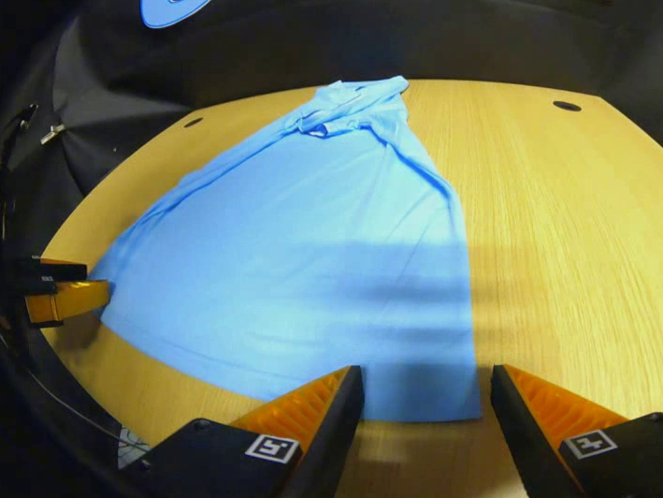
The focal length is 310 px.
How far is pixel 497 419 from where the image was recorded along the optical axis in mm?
107

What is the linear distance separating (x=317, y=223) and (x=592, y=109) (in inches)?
19.83

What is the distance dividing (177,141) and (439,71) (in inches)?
23.12

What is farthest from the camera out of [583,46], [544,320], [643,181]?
[583,46]

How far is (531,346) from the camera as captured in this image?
12.5 cm

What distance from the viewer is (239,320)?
0.632 feet

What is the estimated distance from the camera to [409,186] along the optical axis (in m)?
0.249

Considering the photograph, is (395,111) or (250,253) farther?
(395,111)

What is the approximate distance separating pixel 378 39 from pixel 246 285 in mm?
567

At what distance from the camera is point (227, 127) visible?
520 millimetres

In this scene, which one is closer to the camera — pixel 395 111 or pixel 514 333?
pixel 514 333

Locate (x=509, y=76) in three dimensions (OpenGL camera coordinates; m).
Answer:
(0.327, 0.403, -0.432)

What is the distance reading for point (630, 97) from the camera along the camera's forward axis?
1.019 ft

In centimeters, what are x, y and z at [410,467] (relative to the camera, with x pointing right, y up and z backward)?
(2.6, -11.9, -10.4)

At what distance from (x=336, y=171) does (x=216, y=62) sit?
23.63 inches

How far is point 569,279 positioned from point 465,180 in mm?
137

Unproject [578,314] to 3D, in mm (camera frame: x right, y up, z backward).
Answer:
(138, -46, -126)

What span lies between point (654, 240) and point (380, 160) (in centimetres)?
27.4

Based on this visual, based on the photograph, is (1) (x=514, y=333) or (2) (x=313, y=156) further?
(2) (x=313, y=156)

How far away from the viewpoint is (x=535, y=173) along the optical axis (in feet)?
0.732

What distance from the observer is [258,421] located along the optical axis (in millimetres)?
95

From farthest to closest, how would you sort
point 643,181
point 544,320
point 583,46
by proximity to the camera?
point 583,46
point 643,181
point 544,320

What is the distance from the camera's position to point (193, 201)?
325 millimetres
